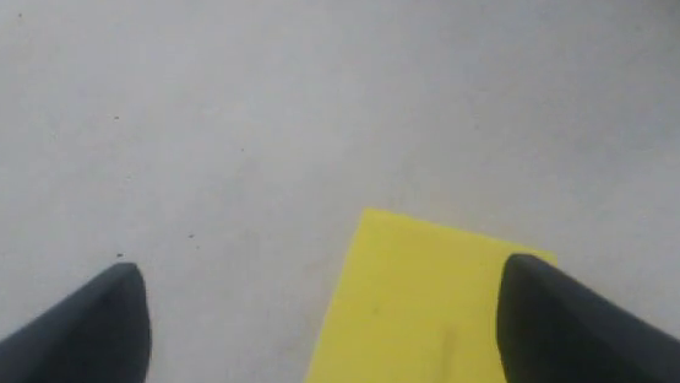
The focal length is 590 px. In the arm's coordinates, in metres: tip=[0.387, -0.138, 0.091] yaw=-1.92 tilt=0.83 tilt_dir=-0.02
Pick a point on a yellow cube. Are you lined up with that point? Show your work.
Yellow cube: at (408, 354)
Going straight down, the gripper lands at: (377, 353)
Gap right in the image ≈ 0.010 m
Gap up in the image ≈ -0.001 m
Image right, in the arm's axes = (cos(yaw), sin(yaw)) = (cos(-1.92), sin(-1.92)) = (-0.342, -0.940)
Image up, in the arm's axes = (-sin(yaw), cos(yaw)) = (0.940, -0.342)
Move = gap right × image right + gap up × image up = 0.010 × (-0.342, -0.940) + (-0.001) × (0.940, -0.342) = (-0.004, -0.009) m
Goal = tip + move = (0.387, -0.138) + (-0.004, -0.009) = (0.383, -0.147) m
Length of the move = √((-0.004)² + (-0.009)²) = 0.010 m
Lined up (within 0.02 m)? 0.010 < 0.02, so yes
